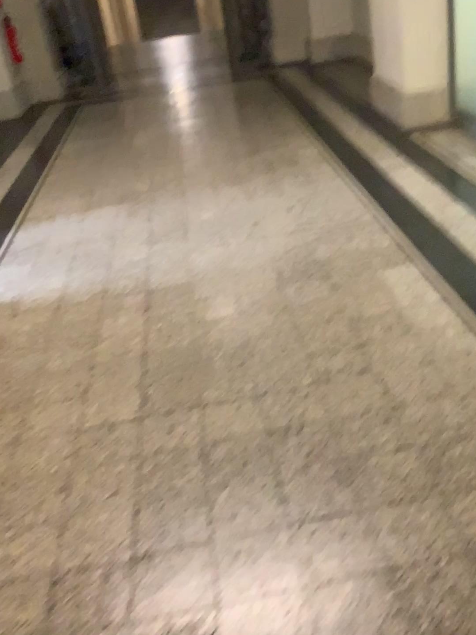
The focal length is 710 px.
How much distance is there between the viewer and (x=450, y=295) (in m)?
2.84

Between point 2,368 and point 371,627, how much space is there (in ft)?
5.99

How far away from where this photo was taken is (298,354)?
8.60 feet

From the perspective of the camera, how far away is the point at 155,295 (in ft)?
10.7

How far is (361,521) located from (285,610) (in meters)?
0.32

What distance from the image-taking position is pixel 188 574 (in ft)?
5.87

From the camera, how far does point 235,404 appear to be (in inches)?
94.7

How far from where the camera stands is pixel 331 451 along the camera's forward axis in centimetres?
212

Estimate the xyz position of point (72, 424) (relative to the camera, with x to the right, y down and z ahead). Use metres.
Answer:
(-0.55, 0.36, 2.44)

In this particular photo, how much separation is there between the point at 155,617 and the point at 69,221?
3.01 m

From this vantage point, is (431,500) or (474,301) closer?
(431,500)

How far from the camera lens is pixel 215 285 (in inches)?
128

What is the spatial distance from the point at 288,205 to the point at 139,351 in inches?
63.1

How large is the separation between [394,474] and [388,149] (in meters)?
3.31

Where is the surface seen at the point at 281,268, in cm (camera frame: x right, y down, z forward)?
(20, -23, 330)

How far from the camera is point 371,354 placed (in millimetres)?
2546

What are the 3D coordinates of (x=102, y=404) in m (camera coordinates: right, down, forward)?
(-0.47, 0.30, 2.52)

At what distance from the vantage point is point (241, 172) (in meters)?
4.72

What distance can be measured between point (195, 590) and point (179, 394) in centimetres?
86
